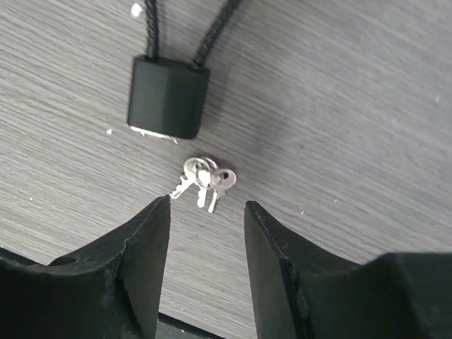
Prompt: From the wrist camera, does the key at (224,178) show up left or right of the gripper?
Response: right

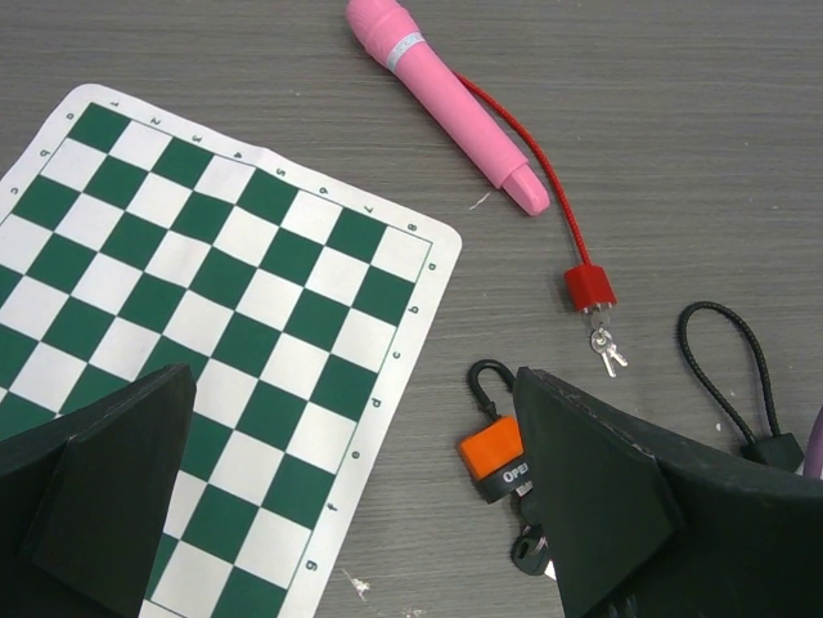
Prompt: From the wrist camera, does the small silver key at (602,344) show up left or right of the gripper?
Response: right

